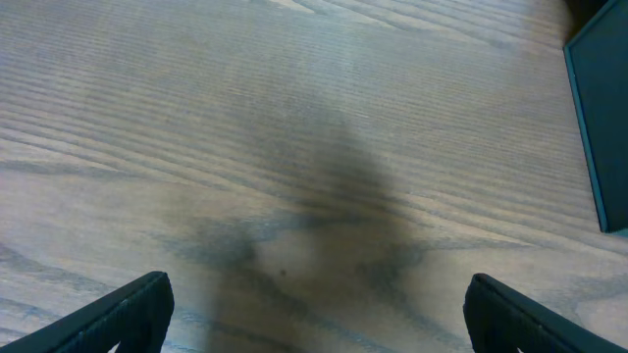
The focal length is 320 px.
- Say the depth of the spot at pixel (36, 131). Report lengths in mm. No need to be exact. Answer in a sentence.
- It's about 210 millimetres away.
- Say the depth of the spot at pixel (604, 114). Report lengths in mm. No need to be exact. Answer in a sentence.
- It's about 231 millimetres away.
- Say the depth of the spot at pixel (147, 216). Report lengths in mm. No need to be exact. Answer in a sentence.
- It's about 192 millimetres away.
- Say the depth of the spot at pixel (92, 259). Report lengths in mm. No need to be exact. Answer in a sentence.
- It's about 179 millimetres away.
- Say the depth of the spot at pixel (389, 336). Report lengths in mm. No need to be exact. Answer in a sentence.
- It's about 175 millimetres away.
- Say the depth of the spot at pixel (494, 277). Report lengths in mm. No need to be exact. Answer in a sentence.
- It's about 194 millimetres away.
